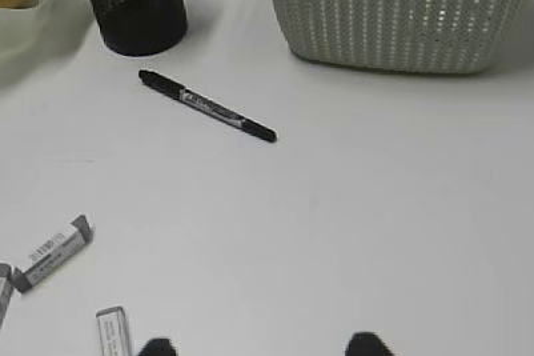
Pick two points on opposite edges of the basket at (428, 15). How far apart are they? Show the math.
Physical size ≈ 17.6 cm
Edges: (277, 14), (521, 14)
Size in pixels = 521 − 277 = 244 px
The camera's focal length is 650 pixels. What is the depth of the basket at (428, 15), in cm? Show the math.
Distance = focal length × physical size / size in pixels = 650 × 17.6 / 244 = 46.9 cm
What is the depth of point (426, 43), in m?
0.483
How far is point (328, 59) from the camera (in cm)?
52.3
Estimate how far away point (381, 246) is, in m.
0.417
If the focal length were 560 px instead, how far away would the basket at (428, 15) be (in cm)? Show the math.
Distance = focal length × physical size / size in pixels = 560 × 17.6 / 244 = 40.4 cm
